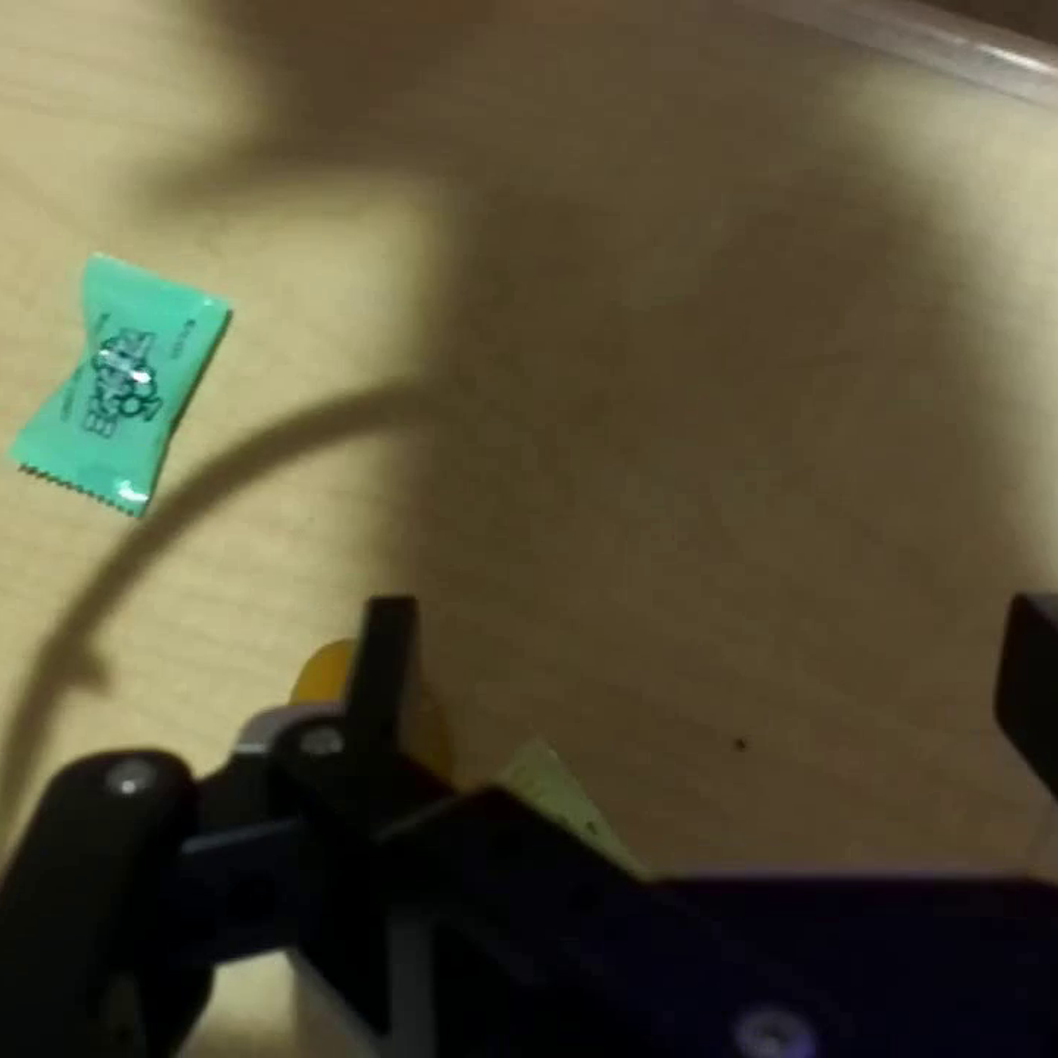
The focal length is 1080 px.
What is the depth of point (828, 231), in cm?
25.7
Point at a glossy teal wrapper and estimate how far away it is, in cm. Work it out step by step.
Location: (124, 385)
Opposite edges: (76, 491), (163, 279)
Apparent size = sqrt((163 - 76)**2 + (491 - 279)**2) = 229 px
Actual size ~ 5.7 cm
Distance = focal length * actual size / apparent size = 1080 * 5.7 / 229 = 26.9 cm
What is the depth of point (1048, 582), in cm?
23.0
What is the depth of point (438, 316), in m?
0.266
